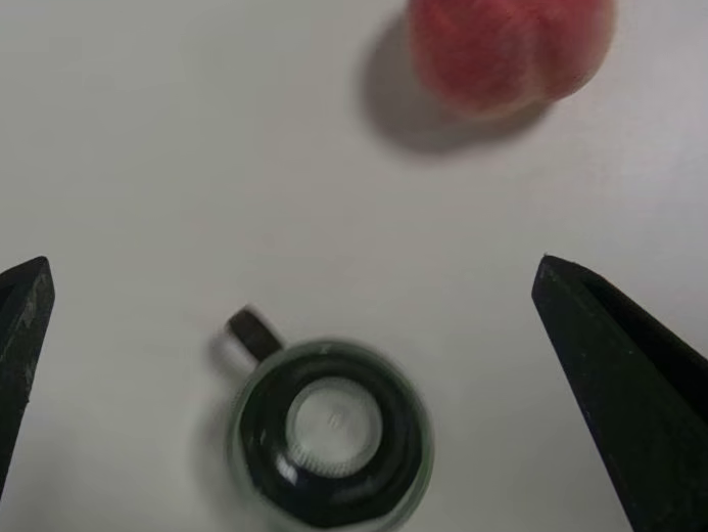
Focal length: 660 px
Where along the depth axis is point 135,280, counting from the camera? Give it in cm.

30

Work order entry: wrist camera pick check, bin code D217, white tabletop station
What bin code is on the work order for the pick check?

The bin code is D217.

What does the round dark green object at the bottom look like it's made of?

It looks like glass or clear plastic, judging by its shiny, see-through rim.

How far away from the viewer does point 177,42 sit? Give it in cm.

31

Give me the depth of point 530,144. Give it in cm.

30

Please tell me the depth of the spot near 331,438 as seen from the camera. Give it in cm.

24

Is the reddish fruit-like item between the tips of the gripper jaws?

No, it's beyond them, near the top edge.

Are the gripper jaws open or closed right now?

The jaws are open, with a wide gap between them.

